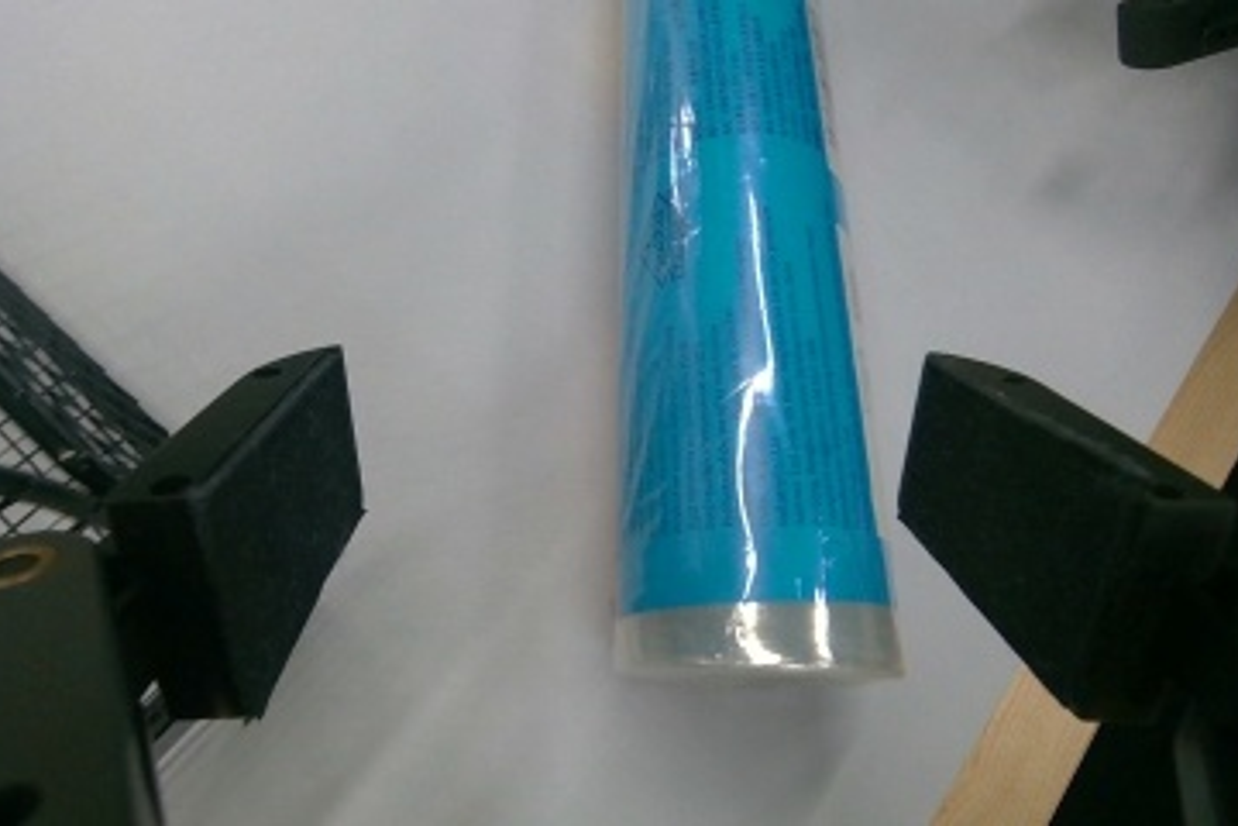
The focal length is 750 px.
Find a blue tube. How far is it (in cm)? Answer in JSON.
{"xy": [747, 345], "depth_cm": 16.0}
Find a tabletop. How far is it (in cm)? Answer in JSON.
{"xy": [1225, 397], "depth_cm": 22.9}
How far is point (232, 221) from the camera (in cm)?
22.7
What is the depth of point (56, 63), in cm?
24.3
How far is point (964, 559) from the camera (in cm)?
9.2
